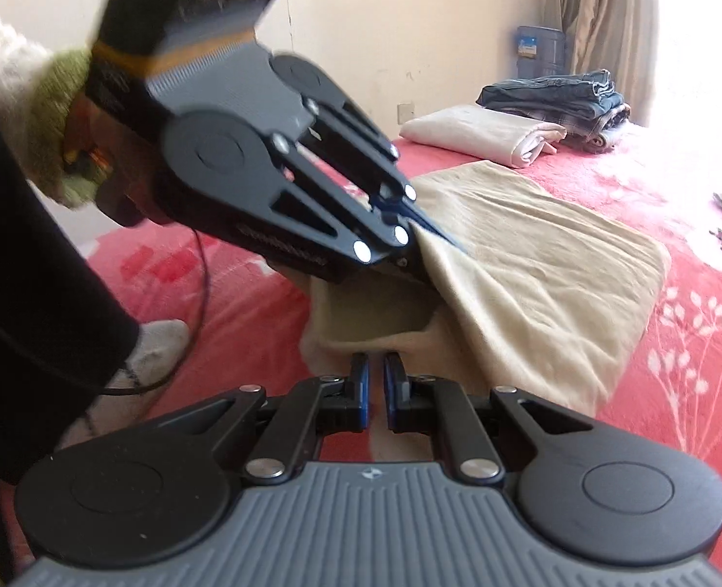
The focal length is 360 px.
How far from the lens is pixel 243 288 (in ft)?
0.99

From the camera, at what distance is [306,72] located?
0.16 metres

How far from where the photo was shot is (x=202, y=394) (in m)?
0.23

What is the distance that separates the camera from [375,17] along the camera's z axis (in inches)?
41.73

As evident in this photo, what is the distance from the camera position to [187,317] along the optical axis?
288 mm

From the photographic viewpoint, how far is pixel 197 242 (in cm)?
36.6

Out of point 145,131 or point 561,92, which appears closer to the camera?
point 145,131

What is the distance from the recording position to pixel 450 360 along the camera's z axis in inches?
5.80

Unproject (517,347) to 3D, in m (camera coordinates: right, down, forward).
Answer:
(0.069, 0.024, 0.148)

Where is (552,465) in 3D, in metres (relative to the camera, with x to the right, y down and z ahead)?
(0.034, 0.032, 0.054)

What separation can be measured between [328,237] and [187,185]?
0.05 meters

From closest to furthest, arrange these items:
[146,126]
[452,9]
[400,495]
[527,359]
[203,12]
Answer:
[400,495]
[203,12]
[146,126]
[527,359]
[452,9]

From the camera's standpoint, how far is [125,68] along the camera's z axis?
85 mm

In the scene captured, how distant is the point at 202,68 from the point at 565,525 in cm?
16.9

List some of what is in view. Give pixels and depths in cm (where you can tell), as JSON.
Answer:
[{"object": "red bed", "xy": [697, 365]}, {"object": "beige garment", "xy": [536, 278], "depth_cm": 21.4}]

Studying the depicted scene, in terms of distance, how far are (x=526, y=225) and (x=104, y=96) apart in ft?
0.91

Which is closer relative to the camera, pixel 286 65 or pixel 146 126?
pixel 146 126
